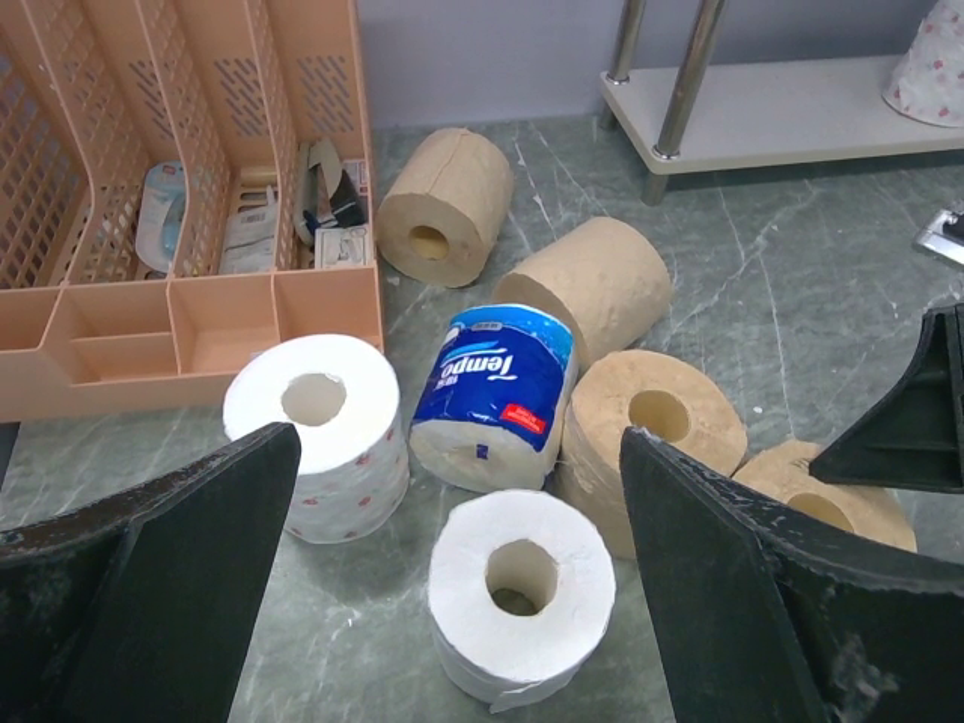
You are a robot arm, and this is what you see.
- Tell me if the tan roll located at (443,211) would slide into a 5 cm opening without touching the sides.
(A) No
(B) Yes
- A
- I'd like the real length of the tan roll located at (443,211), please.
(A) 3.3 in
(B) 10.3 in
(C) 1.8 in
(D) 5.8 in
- D
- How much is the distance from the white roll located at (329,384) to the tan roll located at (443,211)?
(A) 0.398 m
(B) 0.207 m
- B
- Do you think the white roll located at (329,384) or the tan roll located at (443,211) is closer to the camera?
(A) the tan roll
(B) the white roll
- B
